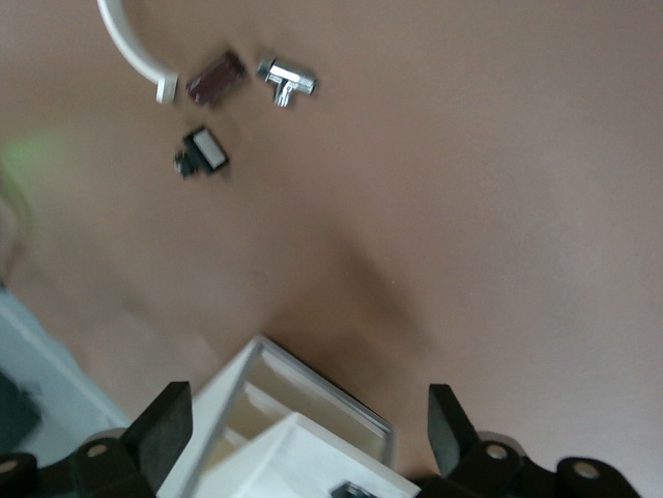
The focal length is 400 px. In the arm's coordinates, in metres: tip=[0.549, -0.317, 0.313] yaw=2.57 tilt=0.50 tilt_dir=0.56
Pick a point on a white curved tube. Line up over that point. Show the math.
White curved tube: at (141, 66)
Spot straight below the gripper: (390, 163)
Offset right in the picture: about -0.265 m
Offset up in the picture: about 0.096 m
Picture right, in the arm's axes = (cos(yaw), sin(yaw)) = (cos(2.57), sin(2.57)) = (-0.841, 0.541)
Picture up, in the arm's axes = (-sin(yaw), cos(yaw)) = (-0.541, -0.841)
Move = offset right * picture right + offset up * picture up = -0.265 * (-0.841, 0.541) + 0.096 * (-0.541, -0.841) = (0.171, -0.224) m
New position = tip + move = (0.549, -0.317) + (0.171, -0.224) = (0.720, -0.541) m
Distance to move = sqrt(0.171^2 + (-0.224)^2) = 0.282 m
Lined up before moving (within 0.02 m)? 0.282 >= 0.02, so no
